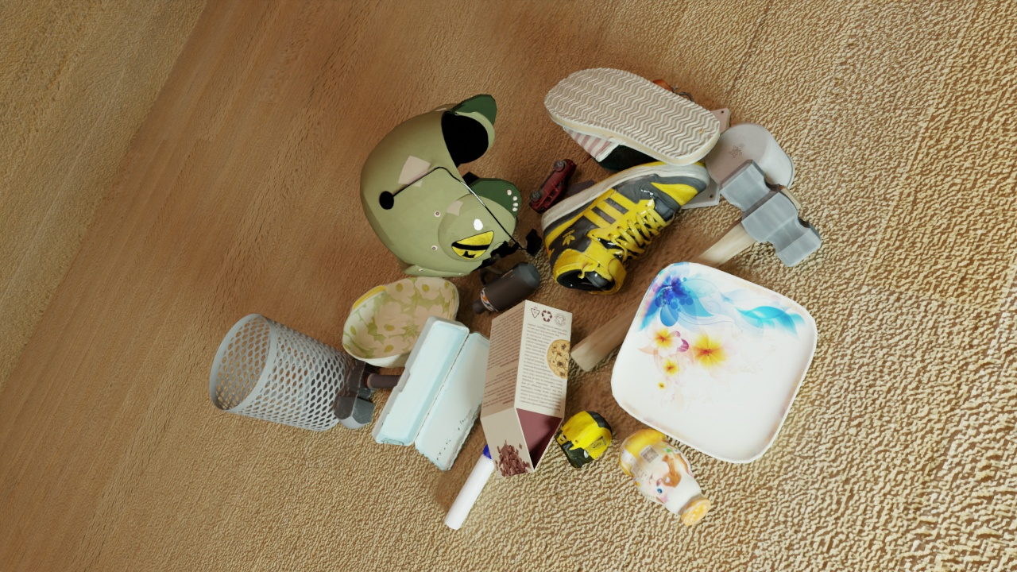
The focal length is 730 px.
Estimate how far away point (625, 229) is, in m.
0.877
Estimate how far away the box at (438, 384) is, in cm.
100.5
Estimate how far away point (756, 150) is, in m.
0.813
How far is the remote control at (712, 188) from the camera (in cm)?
93.7
